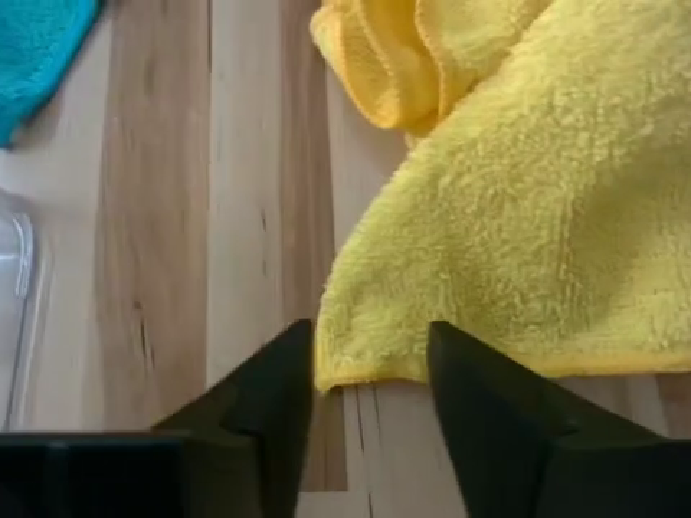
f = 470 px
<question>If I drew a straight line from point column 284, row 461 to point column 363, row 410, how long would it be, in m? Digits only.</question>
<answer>0.075</answer>
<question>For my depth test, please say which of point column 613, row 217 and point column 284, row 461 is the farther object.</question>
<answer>point column 613, row 217</answer>
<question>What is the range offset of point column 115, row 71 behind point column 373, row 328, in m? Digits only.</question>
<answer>0.059</answer>
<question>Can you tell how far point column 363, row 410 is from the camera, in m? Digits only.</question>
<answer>0.144</answer>
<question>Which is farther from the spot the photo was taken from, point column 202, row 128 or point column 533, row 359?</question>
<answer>point column 202, row 128</answer>
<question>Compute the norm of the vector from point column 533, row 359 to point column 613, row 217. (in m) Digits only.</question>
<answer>0.042</answer>
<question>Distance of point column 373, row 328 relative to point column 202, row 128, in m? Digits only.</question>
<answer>0.103</answer>
